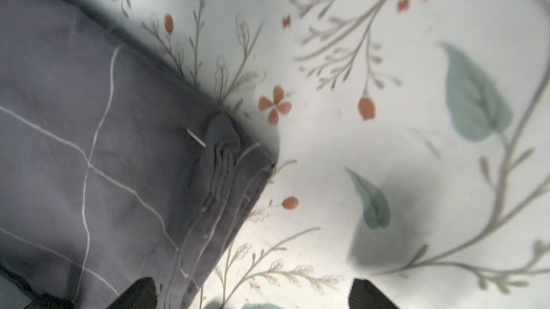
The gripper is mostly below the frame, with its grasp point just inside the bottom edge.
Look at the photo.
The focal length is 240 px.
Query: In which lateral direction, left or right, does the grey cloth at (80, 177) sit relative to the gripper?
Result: left
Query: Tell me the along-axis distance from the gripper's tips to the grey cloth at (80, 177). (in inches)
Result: About 2 in along the axis.
